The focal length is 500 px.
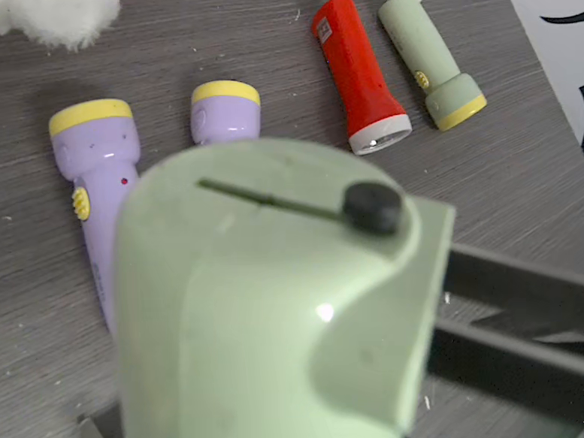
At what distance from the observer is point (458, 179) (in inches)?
19.00

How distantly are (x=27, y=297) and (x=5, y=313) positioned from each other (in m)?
0.012

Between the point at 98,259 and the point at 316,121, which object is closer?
the point at 98,259

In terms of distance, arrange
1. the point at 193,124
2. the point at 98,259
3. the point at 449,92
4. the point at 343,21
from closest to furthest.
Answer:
the point at 98,259
the point at 193,124
the point at 343,21
the point at 449,92

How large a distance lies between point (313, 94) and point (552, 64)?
1.403 ft

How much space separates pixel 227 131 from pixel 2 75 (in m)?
0.136

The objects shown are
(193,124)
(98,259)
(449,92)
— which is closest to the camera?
(98,259)

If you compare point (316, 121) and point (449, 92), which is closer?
point (316, 121)

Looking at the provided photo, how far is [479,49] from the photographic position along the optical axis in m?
0.553

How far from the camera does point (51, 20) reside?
0.232m

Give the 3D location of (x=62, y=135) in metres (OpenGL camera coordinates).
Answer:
(-0.120, 0.041, -0.251)

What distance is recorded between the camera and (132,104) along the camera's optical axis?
0.317 meters

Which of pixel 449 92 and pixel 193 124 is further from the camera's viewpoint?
pixel 449 92

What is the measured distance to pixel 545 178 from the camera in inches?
21.99

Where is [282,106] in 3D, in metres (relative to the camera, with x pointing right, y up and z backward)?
(-0.008, 0.084, -0.388)

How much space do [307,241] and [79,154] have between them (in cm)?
22.7

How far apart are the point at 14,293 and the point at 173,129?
13.4 centimetres

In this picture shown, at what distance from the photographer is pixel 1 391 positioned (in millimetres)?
250

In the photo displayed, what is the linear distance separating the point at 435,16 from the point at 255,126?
30.5 cm

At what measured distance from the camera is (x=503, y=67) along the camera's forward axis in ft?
1.872

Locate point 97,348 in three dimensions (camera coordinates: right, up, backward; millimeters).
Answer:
(-107, -65, -278)

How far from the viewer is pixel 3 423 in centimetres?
24.8

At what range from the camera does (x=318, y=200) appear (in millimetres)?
62
